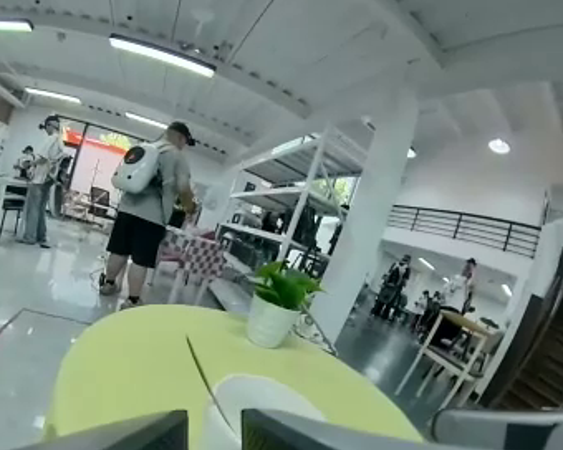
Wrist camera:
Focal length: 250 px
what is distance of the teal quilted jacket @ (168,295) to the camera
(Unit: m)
not in this picture
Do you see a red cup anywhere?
no
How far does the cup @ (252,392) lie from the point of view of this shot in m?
0.18 m
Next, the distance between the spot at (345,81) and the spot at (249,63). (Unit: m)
1.00 m
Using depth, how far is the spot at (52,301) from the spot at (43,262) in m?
0.91 m
